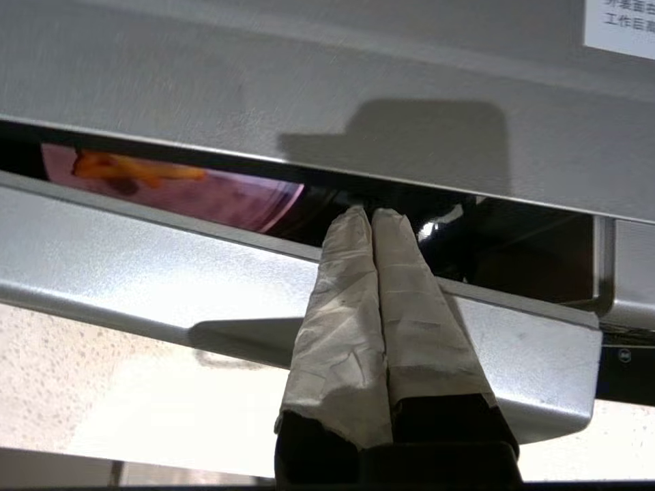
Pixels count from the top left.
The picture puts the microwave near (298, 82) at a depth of 15 cm.
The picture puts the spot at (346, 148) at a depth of 14 cm.
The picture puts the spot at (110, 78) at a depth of 14 cm.
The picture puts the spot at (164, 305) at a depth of 13 cm.
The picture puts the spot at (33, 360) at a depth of 38 cm.
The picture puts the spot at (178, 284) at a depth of 13 cm.
